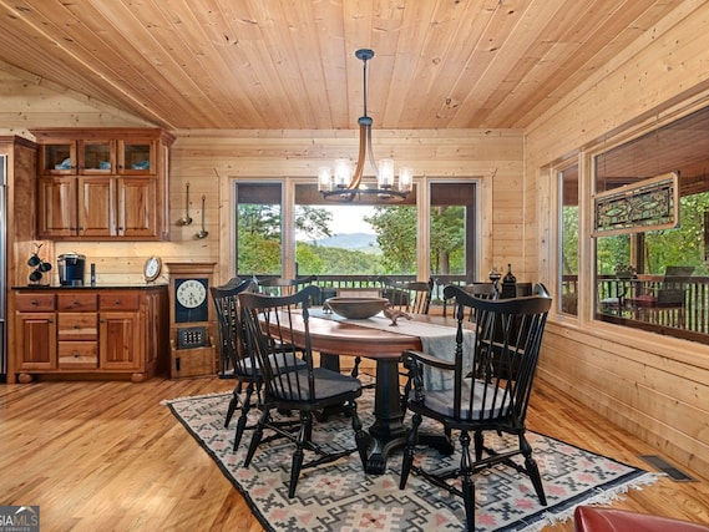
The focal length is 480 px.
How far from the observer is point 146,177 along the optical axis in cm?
495

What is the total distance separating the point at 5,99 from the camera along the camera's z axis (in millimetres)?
5180

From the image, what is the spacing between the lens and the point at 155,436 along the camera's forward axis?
319 cm

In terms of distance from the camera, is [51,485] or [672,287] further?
[672,287]

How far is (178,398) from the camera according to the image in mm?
4131

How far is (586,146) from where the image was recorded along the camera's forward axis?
12.9 ft

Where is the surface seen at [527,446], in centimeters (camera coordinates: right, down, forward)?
(80, 83, 219)

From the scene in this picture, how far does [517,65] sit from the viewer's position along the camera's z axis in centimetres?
355

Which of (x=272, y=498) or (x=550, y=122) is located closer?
(x=272, y=498)

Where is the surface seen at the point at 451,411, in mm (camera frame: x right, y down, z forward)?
(434, 651, 2117)

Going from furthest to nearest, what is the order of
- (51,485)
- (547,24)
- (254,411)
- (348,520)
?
(254,411)
(547,24)
(51,485)
(348,520)

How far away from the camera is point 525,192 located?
17.2 feet

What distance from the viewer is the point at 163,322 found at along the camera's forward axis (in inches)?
201

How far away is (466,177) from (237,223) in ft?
8.72

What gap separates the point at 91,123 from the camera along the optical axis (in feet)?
17.2

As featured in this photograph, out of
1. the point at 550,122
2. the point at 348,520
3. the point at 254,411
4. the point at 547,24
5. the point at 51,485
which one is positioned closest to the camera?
the point at 348,520

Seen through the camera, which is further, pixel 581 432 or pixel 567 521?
pixel 581 432

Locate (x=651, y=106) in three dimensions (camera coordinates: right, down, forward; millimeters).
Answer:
(1889, -1016, 3008)

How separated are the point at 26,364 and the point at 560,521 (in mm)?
4822

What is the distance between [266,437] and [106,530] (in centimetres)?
111

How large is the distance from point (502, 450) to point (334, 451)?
102 cm

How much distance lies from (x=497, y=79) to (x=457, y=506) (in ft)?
10.4

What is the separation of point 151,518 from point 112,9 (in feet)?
9.24
